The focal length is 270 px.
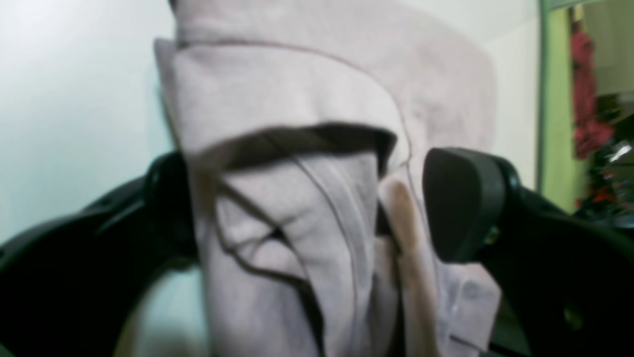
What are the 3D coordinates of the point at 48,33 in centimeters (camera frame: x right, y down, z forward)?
(-7.6, -4.1, 7.3)

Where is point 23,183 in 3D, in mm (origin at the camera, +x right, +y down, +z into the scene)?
(-79, 1, 69)

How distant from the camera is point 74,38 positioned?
76mm

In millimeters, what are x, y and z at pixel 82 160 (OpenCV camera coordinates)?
(-69, -6, 77)

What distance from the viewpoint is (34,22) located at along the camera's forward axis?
0.234 ft

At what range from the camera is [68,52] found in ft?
0.246

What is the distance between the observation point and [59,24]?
0.074m

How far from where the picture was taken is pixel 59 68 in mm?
74

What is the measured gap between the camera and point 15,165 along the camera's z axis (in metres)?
0.068

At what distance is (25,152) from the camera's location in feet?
0.228

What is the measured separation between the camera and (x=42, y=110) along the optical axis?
7.2 cm

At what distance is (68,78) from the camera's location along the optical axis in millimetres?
75
